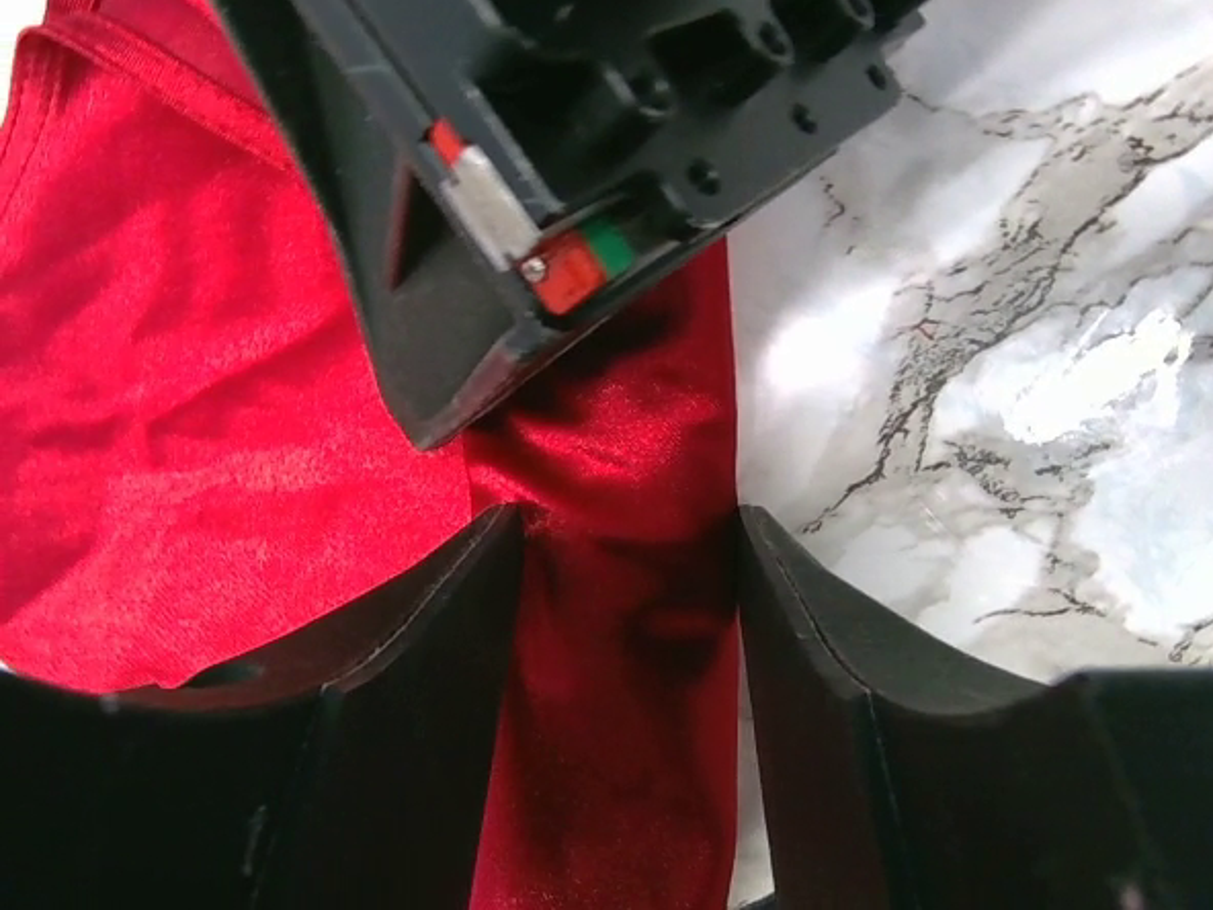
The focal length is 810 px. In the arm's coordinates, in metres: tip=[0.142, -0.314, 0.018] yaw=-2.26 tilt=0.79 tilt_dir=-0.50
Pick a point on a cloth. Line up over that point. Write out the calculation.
Cloth: pixel (212, 480)
Where the gripper would land: (626, 529)
Offset right in the image ≈ -0.093 m
Offset up in the image ≈ 0.005 m
Image right, in the arm's axes = (cos(yaw), sin(yaw)) = (cos(-2.26), sin(-2.26)) = (-0.636, -0.772)
Image up, in the arm's axes = (-sin(yaw), cos(yaw)) = (0.772, -0.636)
Move = offset right × image right + offset up × image up = -0.093 × (-0.636, -0.772) + 0.005 × (0.772, -0.636) = (0.063, 0.069) m
Goal = tip + move = (0.142, -0.314) + (0.063, 0.069) = (0.205, -0.245) m
Distance to move = √(0.063² + 0.069²) = 0.093 m
Lined up to begin with (within 0.02 m)? 0.093 ≥ 0.02, so no
